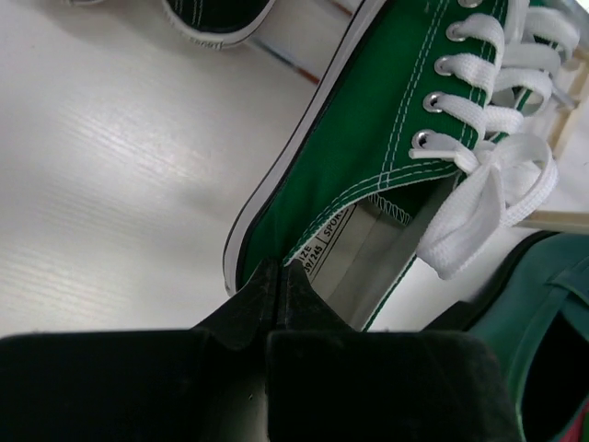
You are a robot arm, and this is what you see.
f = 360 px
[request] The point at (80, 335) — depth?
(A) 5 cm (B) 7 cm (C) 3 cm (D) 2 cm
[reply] C
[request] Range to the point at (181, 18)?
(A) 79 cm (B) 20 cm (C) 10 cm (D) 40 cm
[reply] B
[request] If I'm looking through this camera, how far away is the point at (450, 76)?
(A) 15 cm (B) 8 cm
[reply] A
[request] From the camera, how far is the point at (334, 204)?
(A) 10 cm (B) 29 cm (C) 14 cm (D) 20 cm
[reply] C
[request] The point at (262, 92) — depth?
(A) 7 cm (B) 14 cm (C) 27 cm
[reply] C
